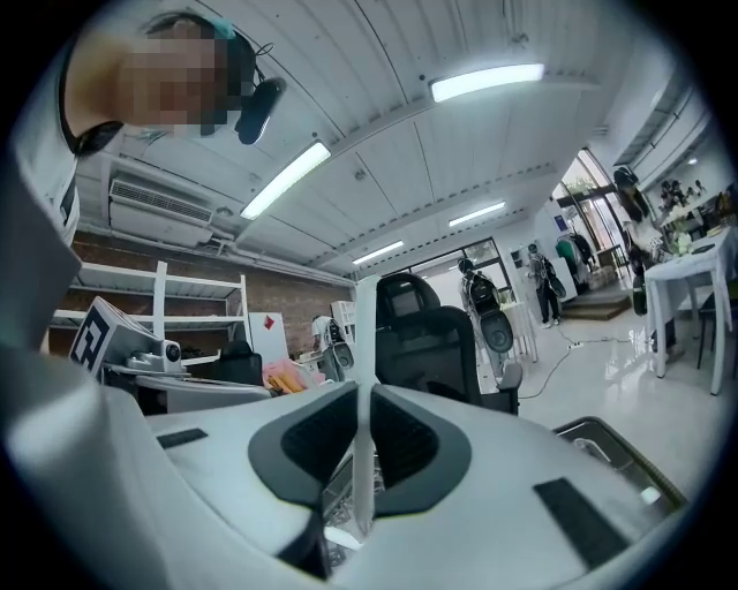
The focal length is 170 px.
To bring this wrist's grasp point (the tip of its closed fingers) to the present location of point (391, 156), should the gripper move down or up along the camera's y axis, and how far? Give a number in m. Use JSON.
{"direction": "up", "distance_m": 1.736}

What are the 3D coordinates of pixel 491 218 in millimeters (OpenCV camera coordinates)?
(3256, -2021, 3772)

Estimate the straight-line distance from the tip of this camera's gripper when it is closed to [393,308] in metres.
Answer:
0.445

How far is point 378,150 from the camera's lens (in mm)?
1651

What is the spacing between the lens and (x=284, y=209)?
7.108 ft

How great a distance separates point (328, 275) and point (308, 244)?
3.578ft

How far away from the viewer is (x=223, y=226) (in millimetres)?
2000

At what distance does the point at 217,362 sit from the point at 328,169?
7.961 ft

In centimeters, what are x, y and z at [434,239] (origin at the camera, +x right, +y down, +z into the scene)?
(175.7, -148.7, 431.3)

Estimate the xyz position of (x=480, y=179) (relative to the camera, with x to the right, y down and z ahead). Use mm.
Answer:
(1913, -1977, 2322)

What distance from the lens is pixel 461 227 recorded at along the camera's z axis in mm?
4013

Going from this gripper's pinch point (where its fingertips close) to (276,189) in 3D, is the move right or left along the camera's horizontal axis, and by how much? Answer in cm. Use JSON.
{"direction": "left", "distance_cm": 88.0}

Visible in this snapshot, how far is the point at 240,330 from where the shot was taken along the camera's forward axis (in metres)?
1.902

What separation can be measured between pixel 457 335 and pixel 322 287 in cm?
423.9

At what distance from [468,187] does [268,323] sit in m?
3.891

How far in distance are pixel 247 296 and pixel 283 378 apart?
1573 mm

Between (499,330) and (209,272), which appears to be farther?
(209,272)

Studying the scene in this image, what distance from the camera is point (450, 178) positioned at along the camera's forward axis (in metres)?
2.258

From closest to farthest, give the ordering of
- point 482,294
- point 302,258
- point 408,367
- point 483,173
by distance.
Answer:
point 408,367 < point 482,294 < point 483,173 < point 302,258

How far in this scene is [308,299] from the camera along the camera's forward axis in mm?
3833

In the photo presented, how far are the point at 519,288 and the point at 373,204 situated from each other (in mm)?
3926

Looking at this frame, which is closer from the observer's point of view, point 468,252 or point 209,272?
point 209,272

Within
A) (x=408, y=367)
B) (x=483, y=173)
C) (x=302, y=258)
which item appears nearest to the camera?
(x=408, y=367)

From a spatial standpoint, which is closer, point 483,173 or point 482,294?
point 482,294

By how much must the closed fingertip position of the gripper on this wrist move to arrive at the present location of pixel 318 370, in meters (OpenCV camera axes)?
(-0.820, 1.223, 2.639)

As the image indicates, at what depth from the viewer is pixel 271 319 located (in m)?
2.194

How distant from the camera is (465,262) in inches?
74.34
